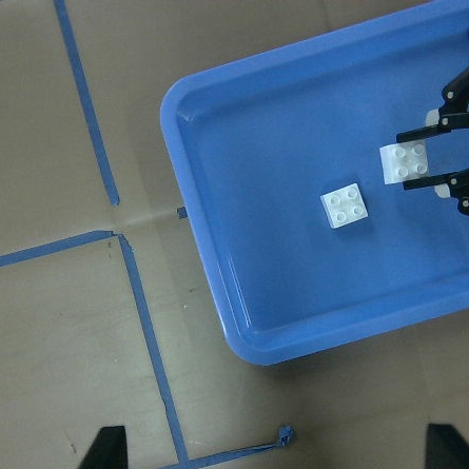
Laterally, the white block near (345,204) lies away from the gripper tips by 79 mm to the right.
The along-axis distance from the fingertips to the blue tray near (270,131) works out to 316 mm.
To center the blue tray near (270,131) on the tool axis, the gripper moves 13 mm to the right and 139 mm up.
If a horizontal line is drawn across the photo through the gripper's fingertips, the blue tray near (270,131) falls above it.
